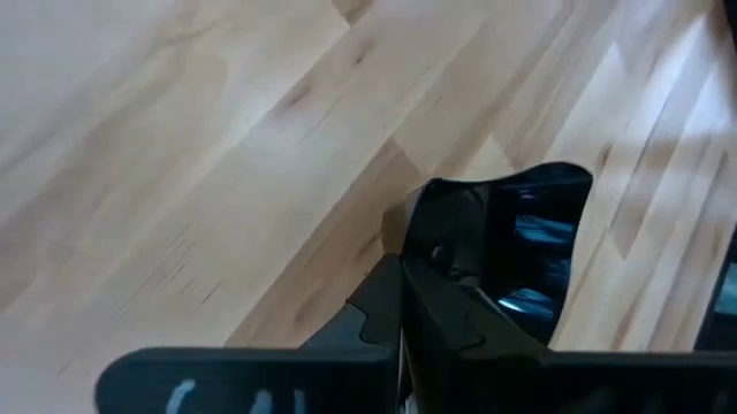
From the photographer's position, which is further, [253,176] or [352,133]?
[352,133]

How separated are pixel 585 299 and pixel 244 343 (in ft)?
0.767

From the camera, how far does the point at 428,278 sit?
88 mm

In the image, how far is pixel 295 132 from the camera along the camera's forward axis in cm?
14.2

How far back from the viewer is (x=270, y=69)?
0.135 m

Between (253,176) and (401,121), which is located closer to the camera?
(253,176)

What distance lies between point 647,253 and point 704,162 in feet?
0.452

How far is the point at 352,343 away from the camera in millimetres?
58

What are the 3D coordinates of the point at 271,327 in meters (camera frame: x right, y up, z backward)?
(-0.038, -0.044, -0.141)

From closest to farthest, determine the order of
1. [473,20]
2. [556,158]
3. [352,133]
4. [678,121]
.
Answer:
1. [352,133]
2. [473,20]
3. [556,158]
4. [678,121]

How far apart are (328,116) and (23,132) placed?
0.093 m

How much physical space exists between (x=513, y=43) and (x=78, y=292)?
0.732 feet

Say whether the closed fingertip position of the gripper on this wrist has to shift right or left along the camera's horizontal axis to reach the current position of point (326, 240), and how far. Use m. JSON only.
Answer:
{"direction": "left", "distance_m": 0.028}

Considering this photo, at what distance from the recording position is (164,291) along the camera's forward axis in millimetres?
121

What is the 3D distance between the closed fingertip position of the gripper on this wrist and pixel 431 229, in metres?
0.022

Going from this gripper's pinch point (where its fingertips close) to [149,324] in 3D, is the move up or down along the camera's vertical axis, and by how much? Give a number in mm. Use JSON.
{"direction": "down", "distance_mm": 18}

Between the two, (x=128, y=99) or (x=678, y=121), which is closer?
(x=128, y=99)

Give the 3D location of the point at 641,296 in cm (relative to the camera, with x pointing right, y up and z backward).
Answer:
(22.6, -7.2, -30.8)

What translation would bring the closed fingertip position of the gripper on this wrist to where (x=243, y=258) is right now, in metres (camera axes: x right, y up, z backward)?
(-0.056, 0.002, -0.024)

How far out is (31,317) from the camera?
10.4cm

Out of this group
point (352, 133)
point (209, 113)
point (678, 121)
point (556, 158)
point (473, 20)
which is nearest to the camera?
point (209, 113)

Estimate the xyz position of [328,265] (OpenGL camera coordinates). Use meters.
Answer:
(-0.017, -0.022, -0.153)

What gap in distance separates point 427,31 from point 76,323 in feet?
0.573

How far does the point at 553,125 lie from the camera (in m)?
0.228

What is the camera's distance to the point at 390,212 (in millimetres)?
168

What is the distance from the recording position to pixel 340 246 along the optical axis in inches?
6.11

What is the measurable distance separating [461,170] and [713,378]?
0.158 metres
